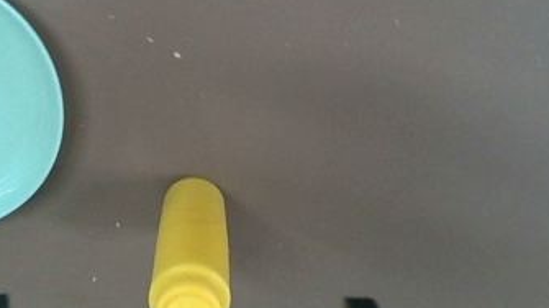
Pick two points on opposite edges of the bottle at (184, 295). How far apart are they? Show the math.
True size ≈ 4.8 cm
Endpoints: (147, 297), (229, 294)
Size in the image = √((229 - 147)² + (297 - 294)²) = 82 px
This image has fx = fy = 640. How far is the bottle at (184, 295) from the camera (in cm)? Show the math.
Distance from the camera = focal length · true size / size in the image = 640 · 4.8 / 82 = 37.5 cm
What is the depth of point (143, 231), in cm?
51.2
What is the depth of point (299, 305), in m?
0.529
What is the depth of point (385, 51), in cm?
47.1
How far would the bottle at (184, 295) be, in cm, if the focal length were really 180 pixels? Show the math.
Distance from the camera = focal length · true size / size in the image = 180 · 4.8 / 82 = 10.5 cm
